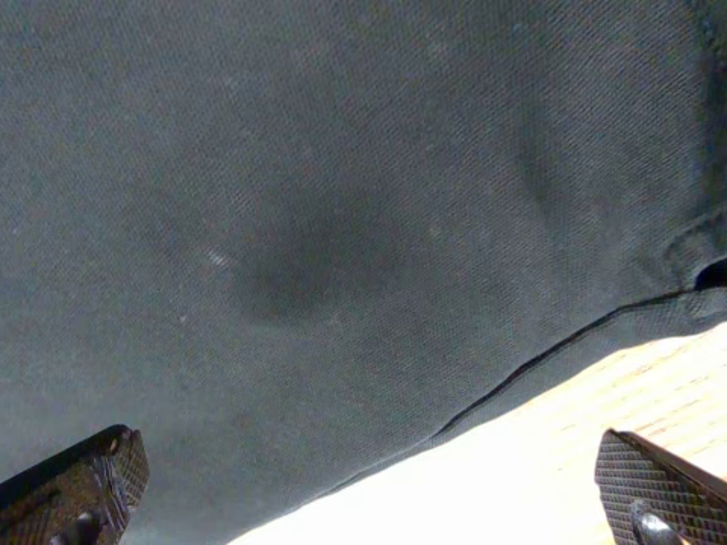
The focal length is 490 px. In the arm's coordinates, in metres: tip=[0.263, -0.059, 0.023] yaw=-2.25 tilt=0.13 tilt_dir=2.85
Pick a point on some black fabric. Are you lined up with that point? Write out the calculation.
Black fabric: at (287, 224)
Where the gripper would land: (364, 332)
Error right in the picture ≈ -0.017 m
Error up in the picture ≈ 0.031 m
Picture right, in the arm's axes = (cos(yaw), sin(yaw)) = (cos(-2.25), sin(-2.25)) = (-0.628, -0.778)
Picture up, in the arm's axes = (-sin(yaw), cos(yaw)) = (0.778, -0.628)
Move = error right × picture right + error up × picture up = -0.017 × (-0.628, -0.778) + 0.031 × (0.778, -0.628) = (0.035, -0.006) m
Target = tip + move = (0.263, -0.059) + (0.035, -0.006) = (0.298, -0.065) m
Length of the move = √(0.035² + (-0.006)²) = 0.036 m
Lined up (within 0.02 m)? 0.036 ≥ 0.02, so no
